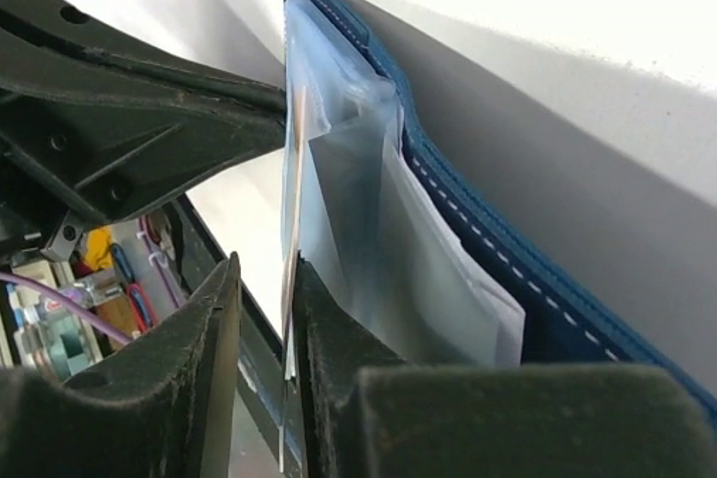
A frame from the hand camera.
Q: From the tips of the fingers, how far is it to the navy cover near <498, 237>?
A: 76 millimeters
